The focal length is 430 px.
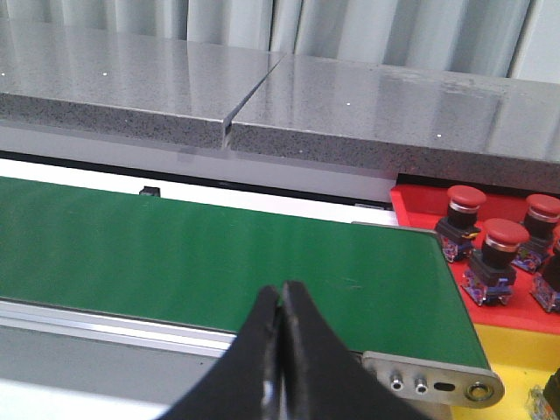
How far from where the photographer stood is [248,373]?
0.07 meters

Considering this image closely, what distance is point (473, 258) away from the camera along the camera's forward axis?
16.11 inches

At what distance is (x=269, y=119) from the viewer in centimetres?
55.5

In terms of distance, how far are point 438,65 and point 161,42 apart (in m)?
0.69

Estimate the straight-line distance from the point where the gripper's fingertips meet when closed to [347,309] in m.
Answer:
0.18

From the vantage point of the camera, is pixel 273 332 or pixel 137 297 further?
pixel 137 297

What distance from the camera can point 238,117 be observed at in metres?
0.55

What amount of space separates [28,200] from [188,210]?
0.436ft

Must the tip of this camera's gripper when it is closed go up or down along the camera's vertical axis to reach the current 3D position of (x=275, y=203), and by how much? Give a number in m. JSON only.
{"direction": "up", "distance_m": 0.027}

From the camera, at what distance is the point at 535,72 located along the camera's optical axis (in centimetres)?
105.6

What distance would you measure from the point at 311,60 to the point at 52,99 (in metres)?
0.62

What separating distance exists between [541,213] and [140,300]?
39.1cm

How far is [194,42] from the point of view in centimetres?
109.0

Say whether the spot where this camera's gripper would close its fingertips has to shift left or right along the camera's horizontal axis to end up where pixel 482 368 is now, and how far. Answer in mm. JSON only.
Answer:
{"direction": "right", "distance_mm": 114}

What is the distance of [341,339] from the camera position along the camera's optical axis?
0.26 m

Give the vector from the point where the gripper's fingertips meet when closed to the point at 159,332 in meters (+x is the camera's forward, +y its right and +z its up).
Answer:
(0.143, -0.073, -0.047)

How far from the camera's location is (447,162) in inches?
20.41

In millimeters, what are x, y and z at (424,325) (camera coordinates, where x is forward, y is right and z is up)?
(276, 94, -80)

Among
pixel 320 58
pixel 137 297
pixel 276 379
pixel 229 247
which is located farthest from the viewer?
pixel 320 58

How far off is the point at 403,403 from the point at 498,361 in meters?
0.33

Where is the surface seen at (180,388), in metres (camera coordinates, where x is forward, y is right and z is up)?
(0.279, -0.062, -0.121)

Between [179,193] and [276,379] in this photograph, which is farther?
[179,193]

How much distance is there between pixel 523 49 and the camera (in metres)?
1.04

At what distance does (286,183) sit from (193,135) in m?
0.14

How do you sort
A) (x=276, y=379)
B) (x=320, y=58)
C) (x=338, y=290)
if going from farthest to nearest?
(x=320, y=58) → (x=338, y=290) → (x=276, y=379)

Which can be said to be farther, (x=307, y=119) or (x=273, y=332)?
(x=307, y=119)

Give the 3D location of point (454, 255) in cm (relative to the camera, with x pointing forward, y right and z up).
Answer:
(45.6, 18.6, -5.9)
